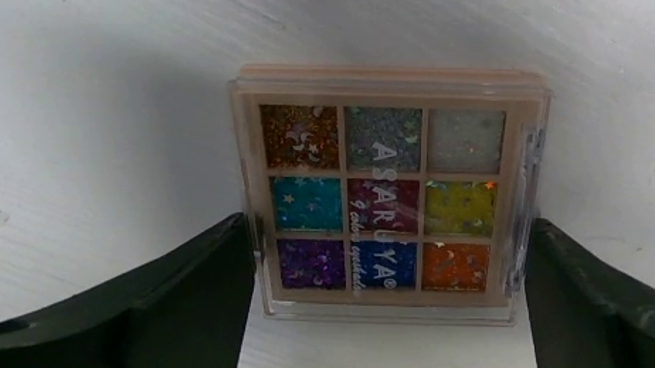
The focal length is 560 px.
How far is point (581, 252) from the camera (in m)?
0.113
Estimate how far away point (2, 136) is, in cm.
13.7
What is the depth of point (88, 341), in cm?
7.2
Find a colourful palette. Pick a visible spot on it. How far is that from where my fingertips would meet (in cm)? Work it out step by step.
Where the fingertips would meet: at (390, 228), depth ≈ 14.9 cm
Colourful palette: at (386, 196), depth ≈ 13.8 cm
Forward = object depth − fingertip depth = 13.8 − 14.9 = -1.1 cm
Right of the fingertips ≈ -0.1 cm
Down from the fingertips ≈ -0.9 cm
Total distance = √(forward² + right² + down²) = √((-1.1)² + (-0.1)² + (-0.9)²) = 1.4 cm
